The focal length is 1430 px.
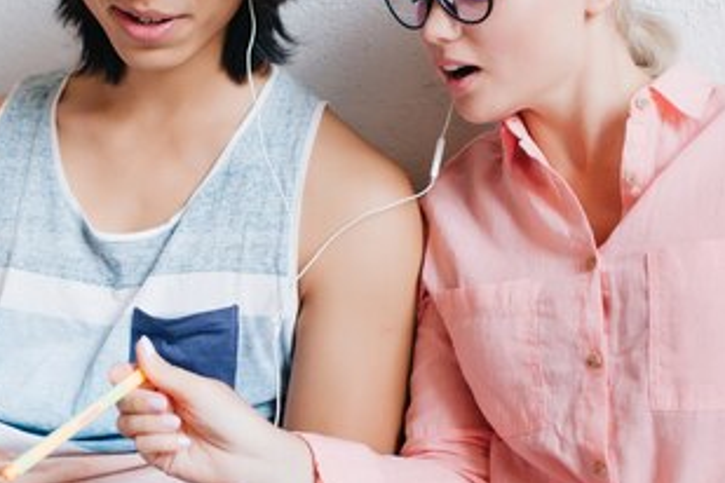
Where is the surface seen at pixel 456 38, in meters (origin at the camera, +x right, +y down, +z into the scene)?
(0.08, -0.18, 1.24)

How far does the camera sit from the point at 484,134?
1.45 meters

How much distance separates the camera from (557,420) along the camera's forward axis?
124 centimetres

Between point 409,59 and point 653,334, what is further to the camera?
point 409,59

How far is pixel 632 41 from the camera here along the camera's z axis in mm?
1317

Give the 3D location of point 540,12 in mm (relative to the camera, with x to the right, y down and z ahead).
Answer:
(151, -195, 1227)

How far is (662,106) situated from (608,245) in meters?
0.13

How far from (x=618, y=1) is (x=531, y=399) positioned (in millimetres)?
361

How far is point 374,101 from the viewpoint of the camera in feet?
5.30

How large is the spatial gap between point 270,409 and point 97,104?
379mm

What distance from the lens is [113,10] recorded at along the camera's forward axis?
134 cm

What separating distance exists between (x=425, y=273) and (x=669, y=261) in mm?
258

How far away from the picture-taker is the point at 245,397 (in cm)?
139

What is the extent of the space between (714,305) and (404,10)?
37cm

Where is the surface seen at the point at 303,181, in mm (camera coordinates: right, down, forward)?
(-58, -59, 1407)

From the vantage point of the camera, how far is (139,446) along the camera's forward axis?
113 cm

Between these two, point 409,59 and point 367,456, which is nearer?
point 367,456

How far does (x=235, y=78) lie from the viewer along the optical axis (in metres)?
1.46

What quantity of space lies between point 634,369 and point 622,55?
29 cm

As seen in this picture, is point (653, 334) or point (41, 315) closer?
point (653, 334)

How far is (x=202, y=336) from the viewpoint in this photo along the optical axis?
137 cm
